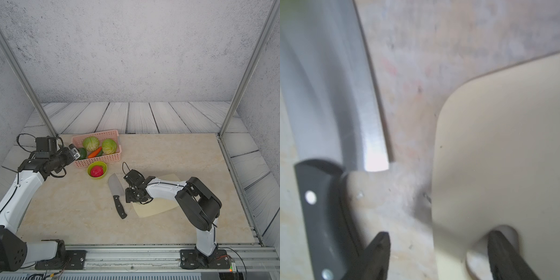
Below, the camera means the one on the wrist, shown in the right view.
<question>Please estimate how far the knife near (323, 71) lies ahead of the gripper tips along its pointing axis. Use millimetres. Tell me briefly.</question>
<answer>Around 49 millimetres forward.</answer>
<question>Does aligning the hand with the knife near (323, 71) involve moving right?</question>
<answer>No.</answer>
